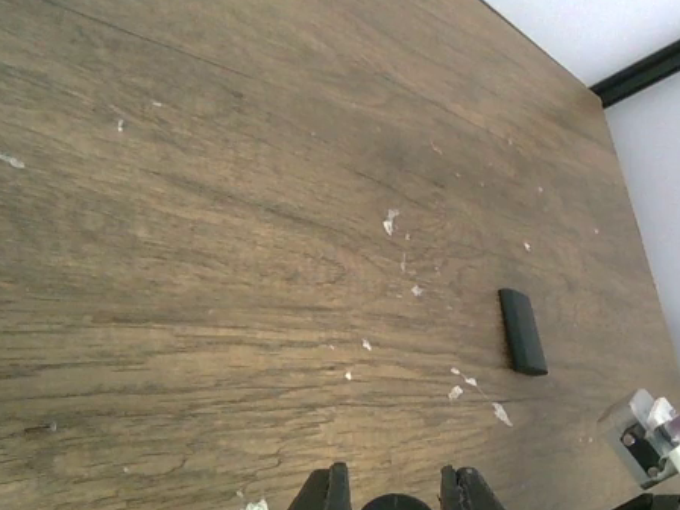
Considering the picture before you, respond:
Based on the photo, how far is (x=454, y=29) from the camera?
0.54m

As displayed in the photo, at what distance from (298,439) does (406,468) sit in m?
0.07

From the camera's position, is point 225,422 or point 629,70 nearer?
point 225,422

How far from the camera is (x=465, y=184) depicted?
457 millimetres

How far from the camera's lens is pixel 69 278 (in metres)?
0.23

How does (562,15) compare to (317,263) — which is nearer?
(317,263)

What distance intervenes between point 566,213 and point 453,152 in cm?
18.9

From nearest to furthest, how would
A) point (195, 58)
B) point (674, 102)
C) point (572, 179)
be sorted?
1. point (195, 58)
2. point (572, 179)
3. point (674, 102)

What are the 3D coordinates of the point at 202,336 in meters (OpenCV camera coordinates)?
(-0.057, 0.034, 0.254)

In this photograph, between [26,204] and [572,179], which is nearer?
[26,204]

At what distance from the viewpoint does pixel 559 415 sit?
438mm

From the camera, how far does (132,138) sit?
26.5 centimetres

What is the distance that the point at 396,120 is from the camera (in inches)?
16.47

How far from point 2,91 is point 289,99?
0.495ft

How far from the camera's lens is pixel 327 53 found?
388 mm

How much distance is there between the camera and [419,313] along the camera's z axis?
0.36 metres

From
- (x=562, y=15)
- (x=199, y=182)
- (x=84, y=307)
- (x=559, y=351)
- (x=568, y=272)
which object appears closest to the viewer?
(x=84, y=307)

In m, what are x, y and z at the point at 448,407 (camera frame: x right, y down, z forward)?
(0.065, 0.092, 0.349)

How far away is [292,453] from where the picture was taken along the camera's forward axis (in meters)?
0.26

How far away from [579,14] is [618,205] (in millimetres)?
235

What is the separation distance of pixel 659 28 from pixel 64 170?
0.76 metres

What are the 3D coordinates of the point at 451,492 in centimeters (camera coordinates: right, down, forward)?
(1.6, 3.3, 8.1)

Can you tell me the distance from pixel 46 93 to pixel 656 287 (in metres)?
0.70
